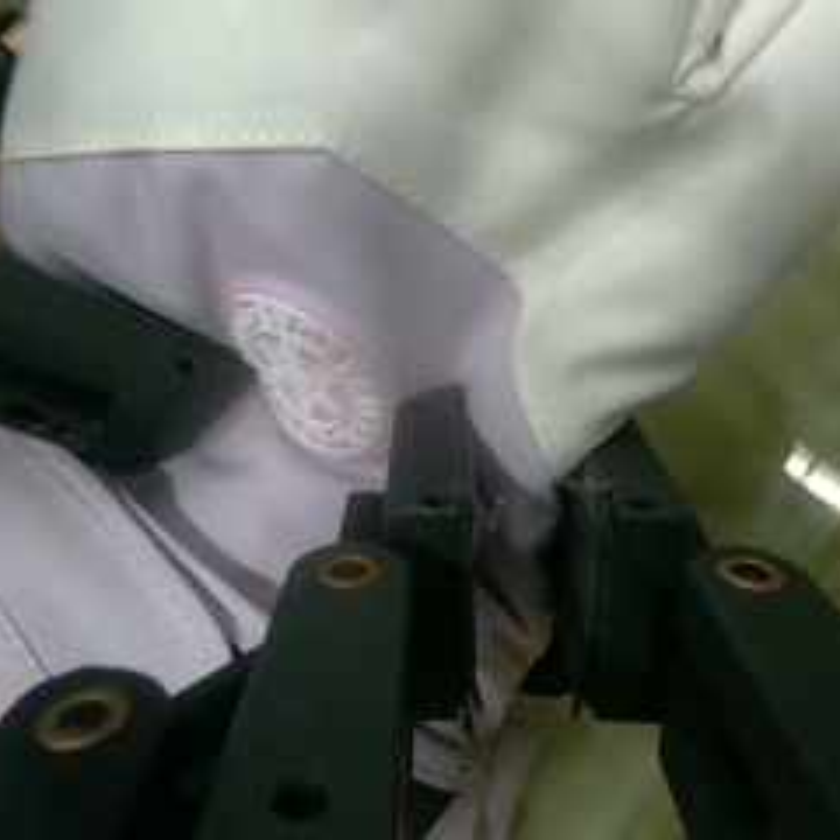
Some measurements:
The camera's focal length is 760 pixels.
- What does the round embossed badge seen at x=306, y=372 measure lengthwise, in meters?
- Approximately 0.022 m.
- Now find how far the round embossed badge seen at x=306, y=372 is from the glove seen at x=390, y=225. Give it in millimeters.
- Approximately 22 mm.
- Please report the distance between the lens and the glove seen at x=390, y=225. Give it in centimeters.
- Approximately 8.0 cm.
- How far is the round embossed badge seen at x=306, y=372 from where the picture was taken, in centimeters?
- Approximately 9.2 cm.
